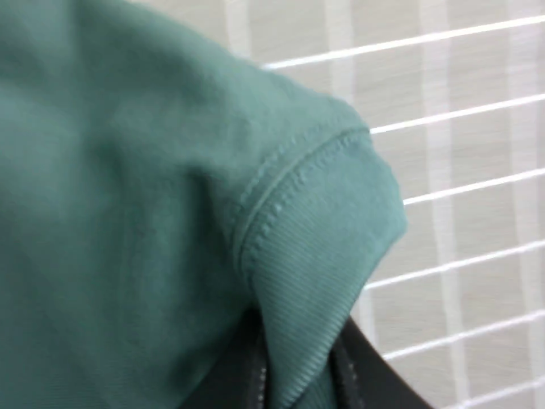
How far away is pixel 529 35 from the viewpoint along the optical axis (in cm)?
27.3

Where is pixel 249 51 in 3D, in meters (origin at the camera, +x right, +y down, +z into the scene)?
(-0.011, -0.073, 0.248)

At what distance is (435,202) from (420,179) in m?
0.016

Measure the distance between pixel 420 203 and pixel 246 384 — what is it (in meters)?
0.212

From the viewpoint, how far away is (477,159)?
276 mm

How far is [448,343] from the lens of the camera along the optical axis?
11.21 inches

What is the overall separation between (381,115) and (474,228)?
0.269ft

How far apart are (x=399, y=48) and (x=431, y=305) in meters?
0.138

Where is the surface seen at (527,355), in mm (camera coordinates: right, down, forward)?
(146, 86, 293)

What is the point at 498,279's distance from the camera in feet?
0.939

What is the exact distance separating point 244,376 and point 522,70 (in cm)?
25.4

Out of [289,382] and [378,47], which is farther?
[378,47]

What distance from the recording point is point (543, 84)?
0.277 meters

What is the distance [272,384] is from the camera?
9.0cm

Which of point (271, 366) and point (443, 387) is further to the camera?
point (443, 387)

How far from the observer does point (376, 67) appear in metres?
0.260

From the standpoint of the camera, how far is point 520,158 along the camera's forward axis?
0.280 m

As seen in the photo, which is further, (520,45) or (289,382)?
(520,45)

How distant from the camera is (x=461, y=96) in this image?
270mm

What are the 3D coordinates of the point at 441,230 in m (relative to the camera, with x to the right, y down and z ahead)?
(0.092, 0.014, 0.278)

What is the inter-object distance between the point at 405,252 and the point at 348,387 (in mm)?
204
